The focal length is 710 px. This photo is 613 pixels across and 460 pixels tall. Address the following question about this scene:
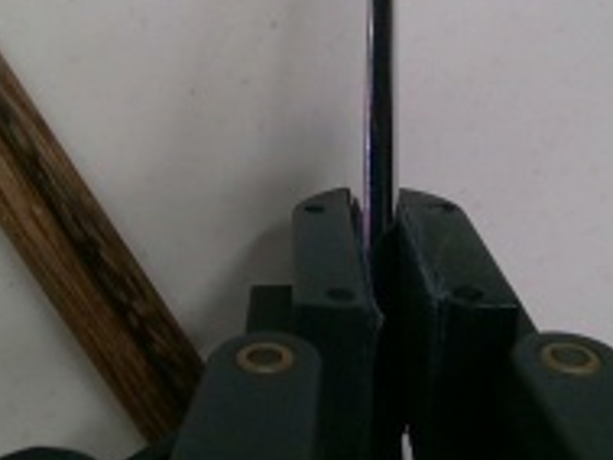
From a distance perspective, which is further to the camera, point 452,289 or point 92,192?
point 92,192

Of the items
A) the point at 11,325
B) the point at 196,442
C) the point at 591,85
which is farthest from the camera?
the point at 591,85

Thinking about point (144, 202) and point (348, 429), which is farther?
point (144, 202)

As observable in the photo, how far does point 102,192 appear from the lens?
97 millimetres

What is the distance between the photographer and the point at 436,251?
0.084 m

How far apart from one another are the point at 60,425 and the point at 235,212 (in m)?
0.039

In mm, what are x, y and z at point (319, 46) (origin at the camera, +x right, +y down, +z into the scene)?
(2, -29, 110)

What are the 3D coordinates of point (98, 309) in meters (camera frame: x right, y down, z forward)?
(-0.028, 0.011, 0.094)

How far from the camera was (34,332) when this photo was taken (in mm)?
94

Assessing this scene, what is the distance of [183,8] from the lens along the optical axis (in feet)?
0.331

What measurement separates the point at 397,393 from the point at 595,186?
7.2cm

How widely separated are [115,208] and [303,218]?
2.6cm

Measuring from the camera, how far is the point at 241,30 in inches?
4.12

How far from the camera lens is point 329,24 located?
111mm

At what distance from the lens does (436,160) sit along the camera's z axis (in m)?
0.120

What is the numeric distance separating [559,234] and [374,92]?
4.8 centimetres

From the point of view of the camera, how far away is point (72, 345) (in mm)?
96

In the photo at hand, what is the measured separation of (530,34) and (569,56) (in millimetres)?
10

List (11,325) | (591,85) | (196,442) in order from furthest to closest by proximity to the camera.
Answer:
1. (591,85)
2. (11,325)
3. (196,442)

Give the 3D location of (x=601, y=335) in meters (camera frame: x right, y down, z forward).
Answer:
(0.058, 0.021, 0.138)

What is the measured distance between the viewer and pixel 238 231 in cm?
10.6

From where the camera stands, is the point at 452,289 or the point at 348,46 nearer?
the point at 452,289
